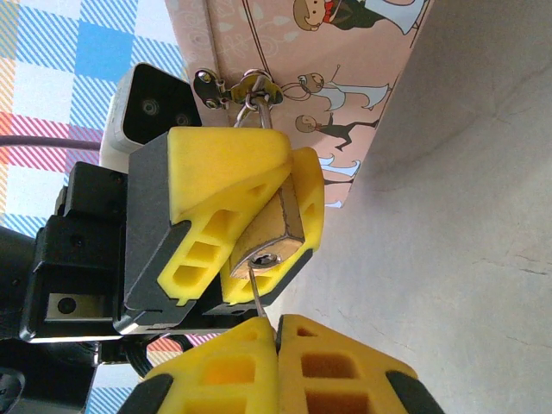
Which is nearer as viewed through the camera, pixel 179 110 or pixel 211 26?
pixel 211 26

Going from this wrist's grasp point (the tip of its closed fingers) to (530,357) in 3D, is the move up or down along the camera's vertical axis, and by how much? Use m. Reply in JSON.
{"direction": "down", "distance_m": 0.020}

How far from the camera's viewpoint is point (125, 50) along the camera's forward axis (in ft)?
1.951

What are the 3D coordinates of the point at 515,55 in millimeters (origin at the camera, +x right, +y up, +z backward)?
(107, 67, -148)

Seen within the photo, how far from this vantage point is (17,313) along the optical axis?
0.161m

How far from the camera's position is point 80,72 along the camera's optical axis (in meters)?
0.584

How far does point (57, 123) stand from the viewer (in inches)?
23.23

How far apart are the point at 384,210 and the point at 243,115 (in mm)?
124

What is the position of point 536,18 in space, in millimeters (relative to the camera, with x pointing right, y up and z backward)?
(111, 79, -141)

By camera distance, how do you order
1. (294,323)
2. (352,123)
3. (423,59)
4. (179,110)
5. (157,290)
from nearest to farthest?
(294,323) < (157,290) < (352,123) < (179,110) < (423,59)

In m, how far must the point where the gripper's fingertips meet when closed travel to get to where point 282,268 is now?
0.040

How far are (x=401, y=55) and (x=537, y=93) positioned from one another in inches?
2.44

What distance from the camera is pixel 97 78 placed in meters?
0.592

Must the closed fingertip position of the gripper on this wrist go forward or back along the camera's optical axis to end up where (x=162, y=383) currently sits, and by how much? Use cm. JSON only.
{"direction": "back", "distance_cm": 3.2}

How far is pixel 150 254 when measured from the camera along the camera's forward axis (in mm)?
99

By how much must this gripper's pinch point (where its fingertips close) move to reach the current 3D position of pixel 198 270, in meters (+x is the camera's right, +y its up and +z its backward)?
(-0.026, 0.014, -0.022)

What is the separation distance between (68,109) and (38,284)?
582 mm

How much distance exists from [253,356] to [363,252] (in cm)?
18.7

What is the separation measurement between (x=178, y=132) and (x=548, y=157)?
13.7 cm

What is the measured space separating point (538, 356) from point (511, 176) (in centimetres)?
7.0

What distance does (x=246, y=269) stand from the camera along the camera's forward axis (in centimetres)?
11.1

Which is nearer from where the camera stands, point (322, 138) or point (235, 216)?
point (235, 216)

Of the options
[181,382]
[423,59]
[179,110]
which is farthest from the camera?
[423,59]

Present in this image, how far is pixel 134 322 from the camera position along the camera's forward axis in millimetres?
114

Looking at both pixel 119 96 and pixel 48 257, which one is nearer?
pixel 48 257

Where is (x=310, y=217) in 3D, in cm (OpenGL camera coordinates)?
(1.3, -0.3, -11.7)

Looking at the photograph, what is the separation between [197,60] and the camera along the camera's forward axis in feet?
0.427
